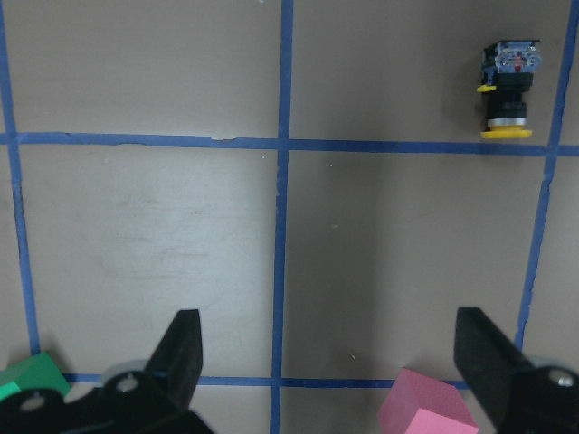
Along the viewing direction, how far away is the surface at (381, 140)? In cm, please. Just the number.
37
Estimate how far from the lens the surface at (193, 359) is. In cm, please. Just the number.
13
Give the depth of the surface at (320, 87) relative to the camera. In cm, please. Just the number.
36
How far back from the lens is the surface at (10, 219)? In cm, please. Just the number.
39
Looking at this photo, what's the depth of the surface at (466, 74)? In cm, please. Just the number.
36
How much distance lies between the surface at (466, 74) and the surface at (389, 140), point to point? In cm, please. Just the number.
8
Please report the distance between the lens and the surface at (389, 140). In cm, please. Just the number.
37
